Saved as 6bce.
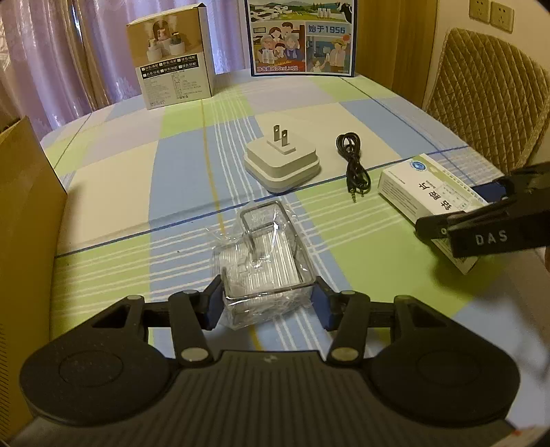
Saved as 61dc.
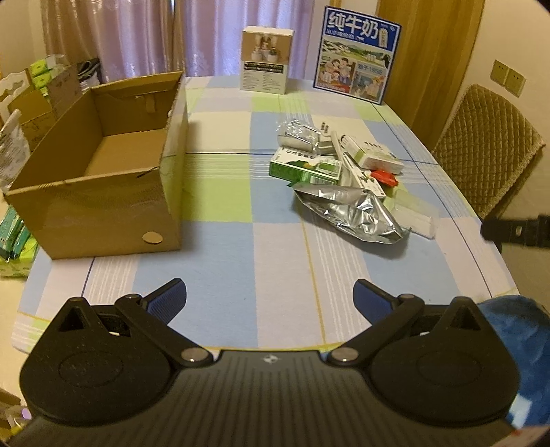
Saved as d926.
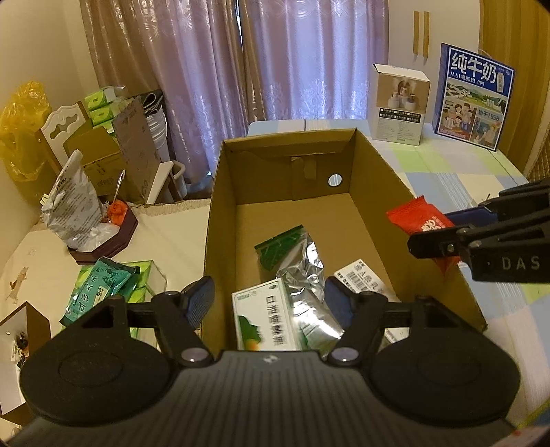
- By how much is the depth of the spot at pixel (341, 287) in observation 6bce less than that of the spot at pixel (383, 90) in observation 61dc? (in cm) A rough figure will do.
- 49 cm
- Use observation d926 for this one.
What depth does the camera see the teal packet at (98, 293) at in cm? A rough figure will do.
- 48 cm
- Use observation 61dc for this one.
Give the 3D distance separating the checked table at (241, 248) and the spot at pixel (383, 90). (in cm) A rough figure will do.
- 67 cm
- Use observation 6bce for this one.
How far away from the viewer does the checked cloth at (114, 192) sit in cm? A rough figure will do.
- 26 cm
